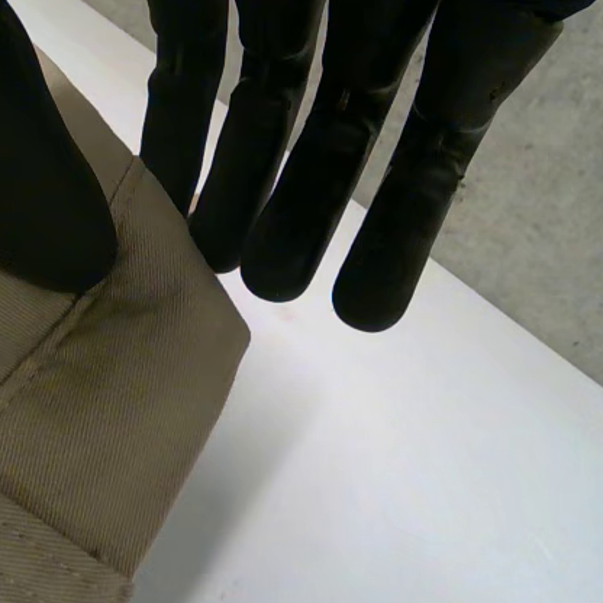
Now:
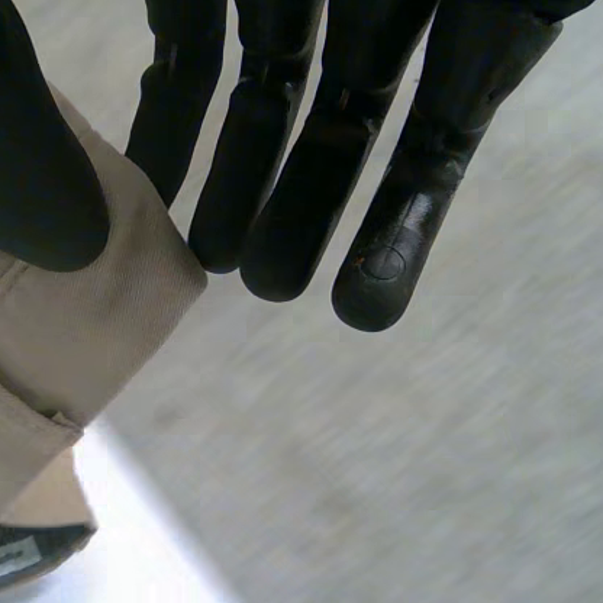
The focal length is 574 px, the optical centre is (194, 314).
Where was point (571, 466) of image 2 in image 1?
out of view
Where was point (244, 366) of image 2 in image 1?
[547, 103]
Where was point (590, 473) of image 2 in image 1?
out of view
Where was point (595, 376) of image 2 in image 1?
out of view
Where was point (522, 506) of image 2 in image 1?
out of view
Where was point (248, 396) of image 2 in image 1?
[559, 137]
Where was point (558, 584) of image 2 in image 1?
out of view
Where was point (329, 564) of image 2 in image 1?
out of view
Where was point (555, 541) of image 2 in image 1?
out of view
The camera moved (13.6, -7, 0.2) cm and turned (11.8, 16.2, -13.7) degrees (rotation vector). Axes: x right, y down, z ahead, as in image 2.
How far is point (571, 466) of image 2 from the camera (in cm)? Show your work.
Match in image 1: out of view, so can't triangulate
Depth ≈ 53.0 cm
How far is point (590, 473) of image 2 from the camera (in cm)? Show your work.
Match in image 1: out of view, so can't triangulate
Depth ≈ 52.6 cm
